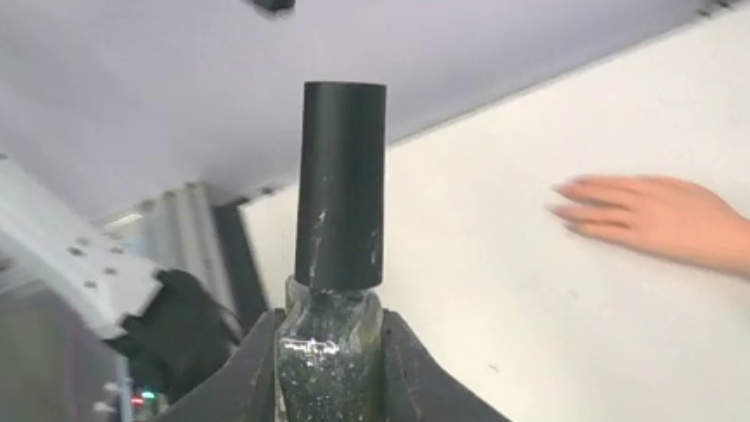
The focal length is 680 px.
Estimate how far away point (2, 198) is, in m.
0.47
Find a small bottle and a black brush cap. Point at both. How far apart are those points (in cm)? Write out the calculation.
Small bottle: at (330, 332), depth ≈ 10.8 cm
Black brush cap: at (339, 239), depth ≈ 11.3 cm
Offset across the image ≈ 1.5 cm
Depth offset = 11.3 - 10.8 = 0.5 cm
Total distance = √(offset across the image² + depth offset²) = √(1.5² + 0.5²) = 1.6 cm
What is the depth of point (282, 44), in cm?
77.3
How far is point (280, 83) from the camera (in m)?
0.81
